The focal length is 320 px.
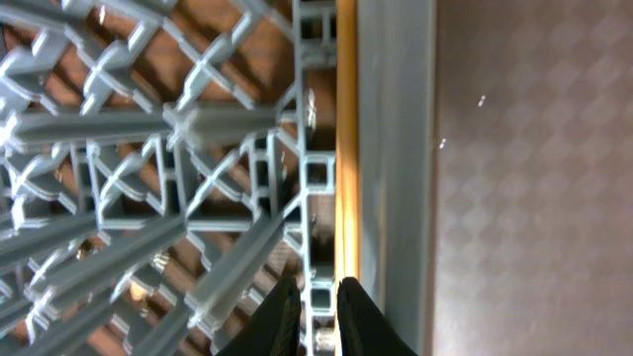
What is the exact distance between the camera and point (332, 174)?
0.512 feet

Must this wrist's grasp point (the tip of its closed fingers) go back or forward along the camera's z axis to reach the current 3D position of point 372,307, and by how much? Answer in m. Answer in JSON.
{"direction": "back", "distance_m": 0.023}

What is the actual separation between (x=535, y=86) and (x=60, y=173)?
0.25m

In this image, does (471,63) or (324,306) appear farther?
(324,306)

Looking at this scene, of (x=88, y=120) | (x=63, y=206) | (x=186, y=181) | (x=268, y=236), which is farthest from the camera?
(x=63, y=206)

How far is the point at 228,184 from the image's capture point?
158 mm

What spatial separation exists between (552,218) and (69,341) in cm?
25.2

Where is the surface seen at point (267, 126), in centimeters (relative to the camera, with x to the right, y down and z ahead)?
(-2.3, -2.3, 14.2)

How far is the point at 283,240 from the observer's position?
175 mm

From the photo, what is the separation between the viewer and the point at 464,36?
5.87 inches

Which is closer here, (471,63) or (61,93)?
(471,63)

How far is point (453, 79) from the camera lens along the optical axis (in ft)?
0.50

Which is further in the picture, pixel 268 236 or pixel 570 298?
pixel 570 298

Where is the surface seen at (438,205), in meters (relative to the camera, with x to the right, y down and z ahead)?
(0.062, 0.014, 0.165)

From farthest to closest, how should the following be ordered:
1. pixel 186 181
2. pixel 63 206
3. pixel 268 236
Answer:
pixel 63 206
pixel 186 181
pixel 268 236

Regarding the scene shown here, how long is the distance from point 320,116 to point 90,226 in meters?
0.14

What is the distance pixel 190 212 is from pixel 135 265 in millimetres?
41

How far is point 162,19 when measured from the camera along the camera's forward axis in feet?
0.49

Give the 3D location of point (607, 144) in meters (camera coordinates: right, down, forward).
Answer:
(0.137, -0.016, 0.151)

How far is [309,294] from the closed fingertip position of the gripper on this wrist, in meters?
0.08

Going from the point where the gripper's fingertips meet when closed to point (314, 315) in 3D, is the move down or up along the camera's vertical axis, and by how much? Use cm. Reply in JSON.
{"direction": "down", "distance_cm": 4.1}

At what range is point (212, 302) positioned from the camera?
0.09 m

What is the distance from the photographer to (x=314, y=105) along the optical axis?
0.16 meters

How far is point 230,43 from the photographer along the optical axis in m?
0.15

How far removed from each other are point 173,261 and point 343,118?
0.437 ft

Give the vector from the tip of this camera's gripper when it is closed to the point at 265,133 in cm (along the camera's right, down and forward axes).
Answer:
(-2.3, -5.4, 5.1)

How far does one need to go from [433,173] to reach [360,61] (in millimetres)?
67
